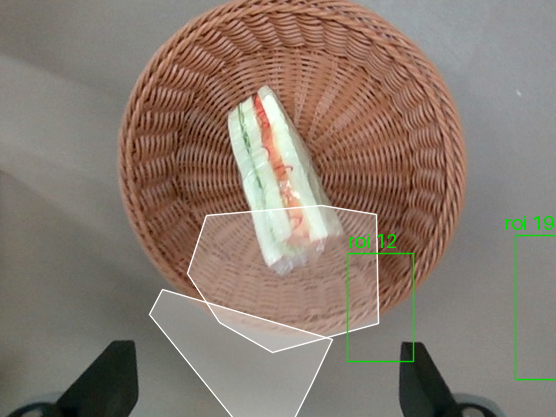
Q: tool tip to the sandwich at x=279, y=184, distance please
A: 18.2 cm
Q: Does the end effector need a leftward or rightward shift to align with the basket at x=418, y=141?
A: Right
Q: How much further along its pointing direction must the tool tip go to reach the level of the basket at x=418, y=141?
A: 24.4 cm
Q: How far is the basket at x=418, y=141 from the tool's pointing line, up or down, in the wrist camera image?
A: Up by 6.7 cm
